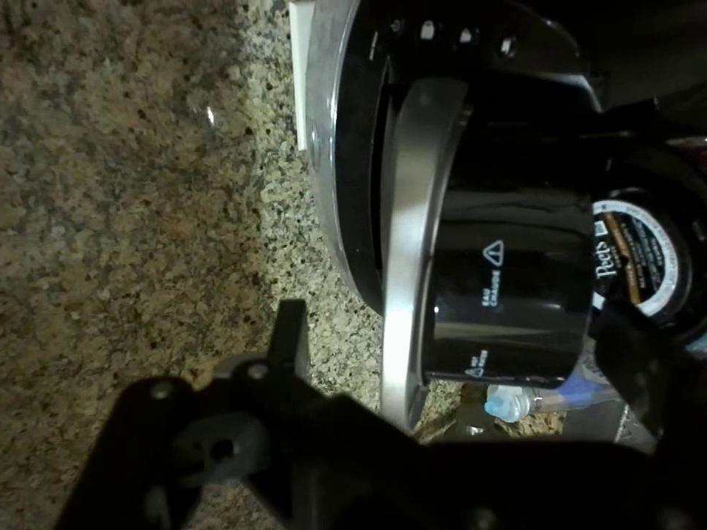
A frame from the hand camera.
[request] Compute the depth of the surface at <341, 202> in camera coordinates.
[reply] About 32.3 cm
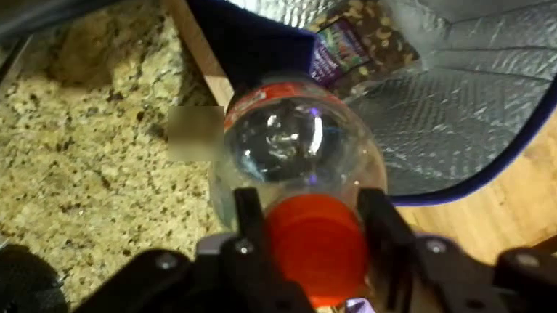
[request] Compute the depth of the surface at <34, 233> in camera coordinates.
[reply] About 56.5 cm
